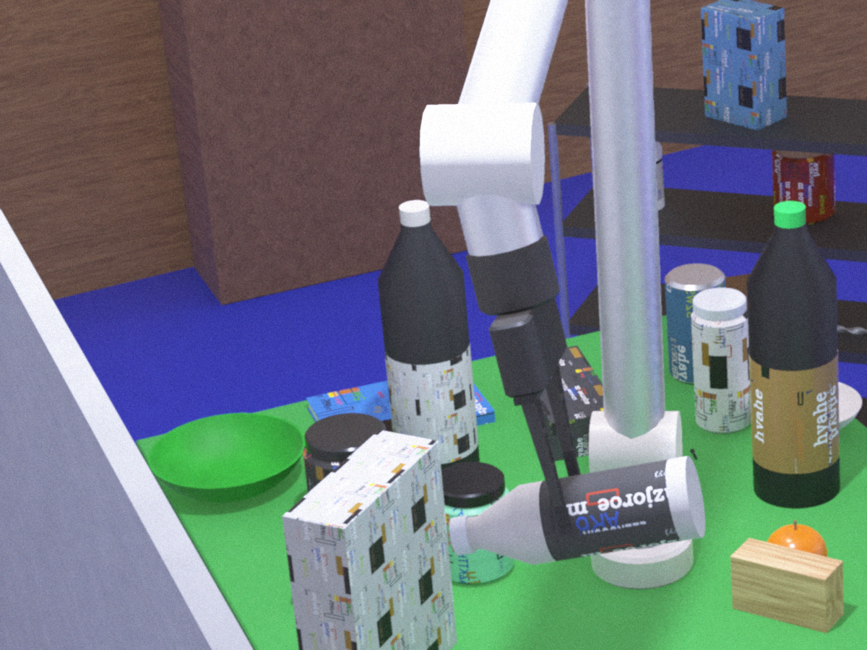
Judging by eye, the jar at <721, 360> is 8.7 feet from the camera.
The range from the camera to the point at <751, 586> is 7.7 feet.
The bottle at <793, 367> has a depth from the camera of 8.1 feet.
